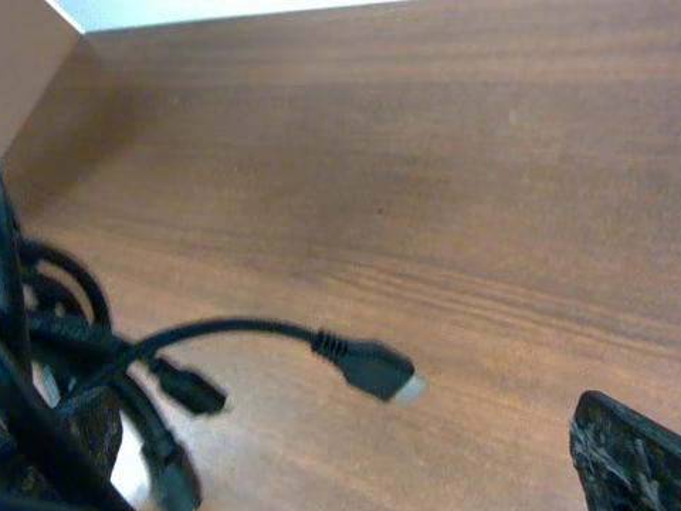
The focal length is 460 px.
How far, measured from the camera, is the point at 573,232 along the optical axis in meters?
0.412

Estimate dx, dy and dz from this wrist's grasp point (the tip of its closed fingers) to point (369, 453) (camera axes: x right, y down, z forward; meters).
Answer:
(0.024, 0.138, 0.307)

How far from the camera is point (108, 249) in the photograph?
2.127ft

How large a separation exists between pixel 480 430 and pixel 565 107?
0.331 m

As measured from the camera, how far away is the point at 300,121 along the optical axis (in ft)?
1.994

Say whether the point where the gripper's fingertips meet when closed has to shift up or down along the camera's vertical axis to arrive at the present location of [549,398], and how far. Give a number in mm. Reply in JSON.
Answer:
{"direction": "down", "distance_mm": 80}

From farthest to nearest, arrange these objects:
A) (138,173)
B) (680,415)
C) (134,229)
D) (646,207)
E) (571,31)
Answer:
(138,173)
(134,229)
(571,31)
(646,207)
(680,415)

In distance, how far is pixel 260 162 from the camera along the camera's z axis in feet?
1.982

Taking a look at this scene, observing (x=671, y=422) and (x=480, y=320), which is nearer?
(x=671, y=422)

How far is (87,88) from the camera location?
2.837 feet

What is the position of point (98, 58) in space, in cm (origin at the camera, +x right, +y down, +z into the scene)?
(-47.2, -38.3, 89.6)

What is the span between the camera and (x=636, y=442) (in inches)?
2.93

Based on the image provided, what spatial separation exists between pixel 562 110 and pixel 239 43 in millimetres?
511

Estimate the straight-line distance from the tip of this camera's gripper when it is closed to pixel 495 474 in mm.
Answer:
321

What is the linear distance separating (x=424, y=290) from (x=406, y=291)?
18 millimetres

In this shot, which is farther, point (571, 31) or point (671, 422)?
point (571, 31)

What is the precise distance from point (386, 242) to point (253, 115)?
300 mm

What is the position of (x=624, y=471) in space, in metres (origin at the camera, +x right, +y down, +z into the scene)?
(0.049, 0.037, 0.078)

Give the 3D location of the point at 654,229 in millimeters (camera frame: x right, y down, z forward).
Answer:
(268, -22, 387)

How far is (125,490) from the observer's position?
478mm

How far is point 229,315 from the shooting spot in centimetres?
52.0

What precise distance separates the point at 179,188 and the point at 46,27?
0.578 metres

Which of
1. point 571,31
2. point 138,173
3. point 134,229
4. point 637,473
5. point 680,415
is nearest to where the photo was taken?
point 637,473

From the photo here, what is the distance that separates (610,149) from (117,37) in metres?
0.907

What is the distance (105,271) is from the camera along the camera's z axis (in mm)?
630

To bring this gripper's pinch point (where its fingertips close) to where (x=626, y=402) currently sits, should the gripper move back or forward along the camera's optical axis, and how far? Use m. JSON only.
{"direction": "forward", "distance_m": 0.249}
